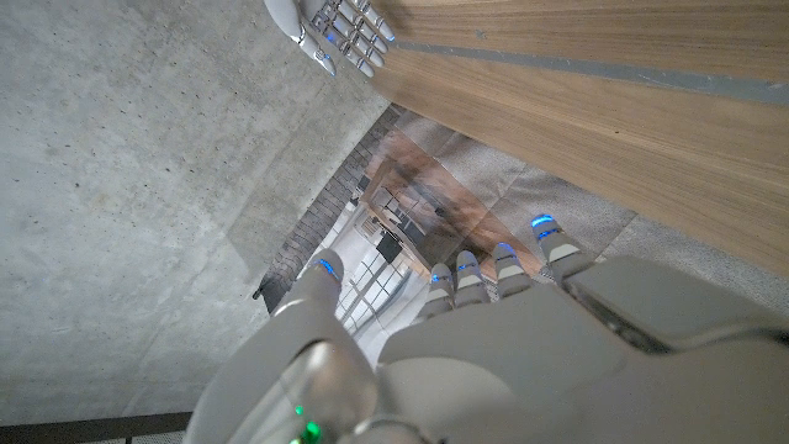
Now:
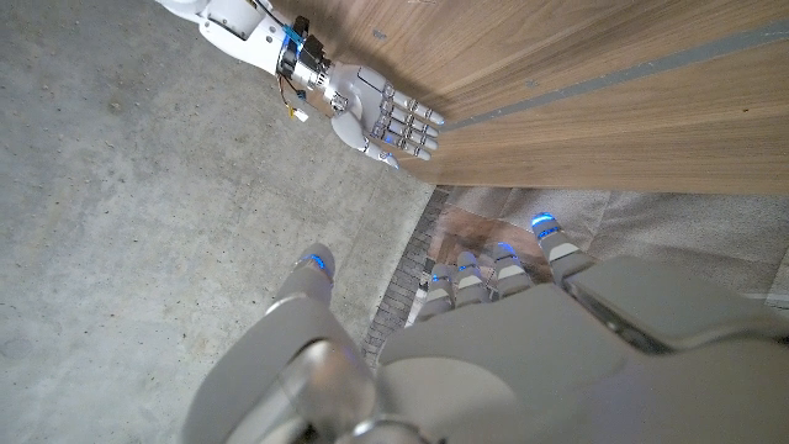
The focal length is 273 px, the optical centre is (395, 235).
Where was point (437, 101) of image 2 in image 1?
[397, 11]
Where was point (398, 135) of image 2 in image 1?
[343, 36]
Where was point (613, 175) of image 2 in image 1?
[529, 150]
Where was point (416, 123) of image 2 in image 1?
[364, 29]
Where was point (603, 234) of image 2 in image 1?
[506, 198]
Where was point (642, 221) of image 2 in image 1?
[537, 196]
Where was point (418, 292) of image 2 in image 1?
[348, 205]
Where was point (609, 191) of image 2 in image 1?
[525, 163]
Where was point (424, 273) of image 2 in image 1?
[358, 188]
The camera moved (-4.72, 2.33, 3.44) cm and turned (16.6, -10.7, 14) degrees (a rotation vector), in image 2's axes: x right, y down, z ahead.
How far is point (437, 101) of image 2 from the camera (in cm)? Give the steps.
In image 1: (397, 11)
Lens distortion: small, but non-square pixels can throw off triangulation
Depth by eye ≈ 50.9 cm
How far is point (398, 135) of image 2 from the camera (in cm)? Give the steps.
In image 1: (343, 36)
Lens distortion: small, but non-square pixels can throw off triangulation
Depth by eye ≈ 46.6 cm
